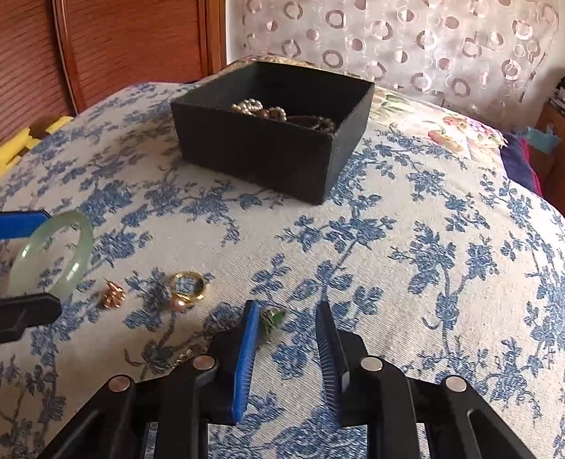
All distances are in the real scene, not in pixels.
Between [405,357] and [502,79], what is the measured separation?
210.9cm

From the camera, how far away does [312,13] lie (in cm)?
155.0

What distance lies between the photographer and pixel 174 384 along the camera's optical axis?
2.53 inches

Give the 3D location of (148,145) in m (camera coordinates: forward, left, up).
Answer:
(0.247, 0.132, 0.084)

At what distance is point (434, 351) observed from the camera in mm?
123

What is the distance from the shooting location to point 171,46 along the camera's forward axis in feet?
3.073

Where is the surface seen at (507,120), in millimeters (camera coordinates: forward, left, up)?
(1412, -1599, 805)

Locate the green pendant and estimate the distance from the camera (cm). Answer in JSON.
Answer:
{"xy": [273, 319], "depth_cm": 13.4}

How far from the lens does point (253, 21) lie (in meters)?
1.734

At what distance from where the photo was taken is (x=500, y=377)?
0.352 feet

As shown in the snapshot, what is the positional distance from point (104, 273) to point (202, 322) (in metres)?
0.076

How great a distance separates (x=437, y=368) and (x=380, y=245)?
0.276 ft

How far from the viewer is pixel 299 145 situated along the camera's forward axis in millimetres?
163

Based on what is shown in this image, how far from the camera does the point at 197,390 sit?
0.065m

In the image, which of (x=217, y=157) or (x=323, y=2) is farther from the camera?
(x=323, y=2)

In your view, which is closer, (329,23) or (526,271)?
(526,271)

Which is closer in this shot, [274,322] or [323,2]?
[274,322]

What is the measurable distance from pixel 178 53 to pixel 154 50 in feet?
0.485
